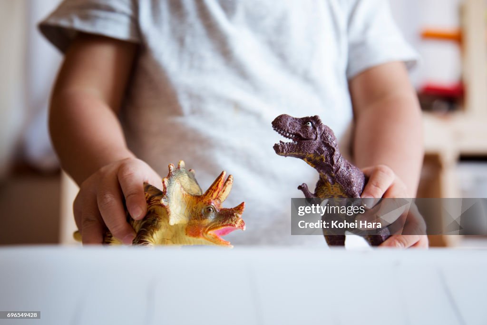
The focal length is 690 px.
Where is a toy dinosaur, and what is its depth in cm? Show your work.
Pixel: (184, 212)
Edge pixels: (75, 233), (244, 202)
Size in pixels = √((244 - 75)² + (233 - 202)²) = 172 px
True size ≈ 13.5 cm
Depth = focal length · true size / size in pixels = 690 · 13.5 / 172 = 54.2 cm
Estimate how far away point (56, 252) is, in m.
0.520
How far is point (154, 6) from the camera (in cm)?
78.9
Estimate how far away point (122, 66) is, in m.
0.794
